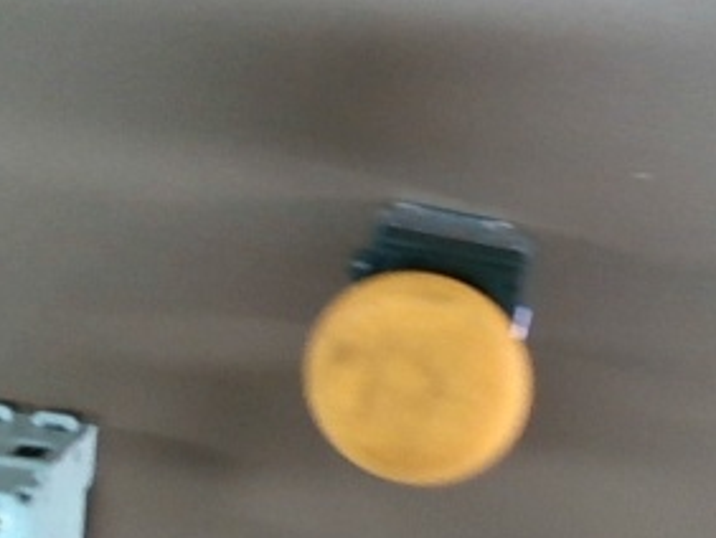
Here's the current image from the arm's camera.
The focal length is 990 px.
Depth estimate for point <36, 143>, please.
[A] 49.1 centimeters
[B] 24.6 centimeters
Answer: [B] 24.6 centimeters
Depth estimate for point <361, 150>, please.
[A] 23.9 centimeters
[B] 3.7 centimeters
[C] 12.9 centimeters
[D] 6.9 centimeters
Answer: [A] 23.9 centimeters
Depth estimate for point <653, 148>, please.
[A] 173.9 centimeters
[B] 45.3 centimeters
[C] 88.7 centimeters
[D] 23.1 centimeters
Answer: [D] 23.1 centimeters
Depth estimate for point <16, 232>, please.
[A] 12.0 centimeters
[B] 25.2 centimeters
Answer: [B] 25.2 centimeters
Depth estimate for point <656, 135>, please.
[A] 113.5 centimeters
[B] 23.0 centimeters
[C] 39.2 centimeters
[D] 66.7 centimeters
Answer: [B] 23.0 centimeters
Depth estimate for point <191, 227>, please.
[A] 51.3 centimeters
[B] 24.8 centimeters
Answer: [B] 24.8 centimeters
